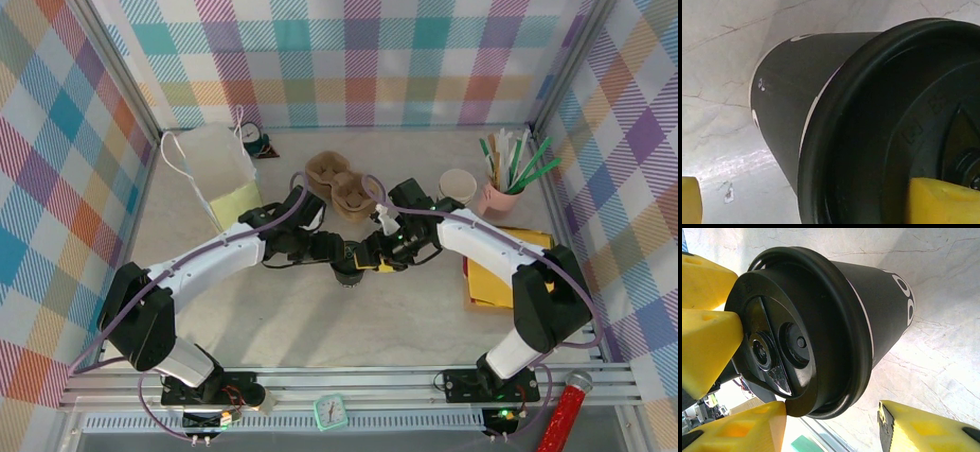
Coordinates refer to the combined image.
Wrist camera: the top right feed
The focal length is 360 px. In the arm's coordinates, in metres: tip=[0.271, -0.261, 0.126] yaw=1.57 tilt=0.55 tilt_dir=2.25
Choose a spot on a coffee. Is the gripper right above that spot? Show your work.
Coffee: at (880, 114)
Where the gripper would land: (790, 183)
Offset right in the image ≈ 0.020 m
Offset up in the image ≈ 0.021 m
Image right, in the arm's axes = (cos(yaw), sin(yaw)) = (cos(1.57), sin(1.57)) = (0.001, 1.000)
Image up, in the arm's axes = (-sin(yaw), cos(yaw)) = (-1.000, 0.001)
Move = offset right × image right + offset up × image up = 0.020 × (0.001, 1.000) + 0.021 × (-1.000, 0.001) = (-0.021, 0.020) m
Target = tip + move = (0.271, -0.261) + (-0.021, 0.020) = (0.250, -0.241) m
Distance to move = √((-0.021)² + 0.020²) = 0.029 m
Lined up (within 0.02 m)? 0.029 ≥ 0.02, so no
